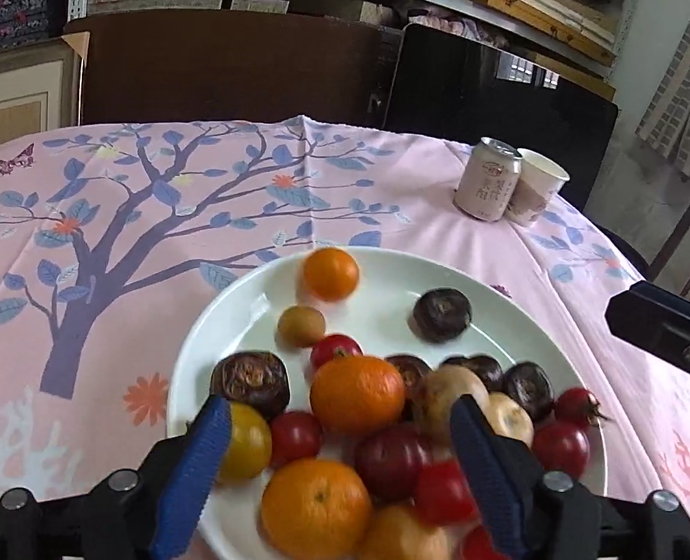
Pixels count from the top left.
Query: Please tell me the depth of the surface at (507, 97) as seen from the camera. Give it in centimeters. Round it.
Result: 112
Query: What is the depth value of the plate at pixel (229, 316), in centimeters? Round it.
Result: 22
Query: Quick one: depth of the surface at (406, 152), in centimeters? Round it.
Result: 56
Query: Measure the straight-line distance from the plate at pixel (229, 316) to the surface at (345, 372). Give it in centimeters. Round it.
Result: 8
Query: Order the surface at (345, 372) and the surface at (542, 52) by distance to the camera: which is closest?
Result: surface at (345, 372)
Query: the depth at the surface at (455, 200), in centimeters? Round it.
Result: 48
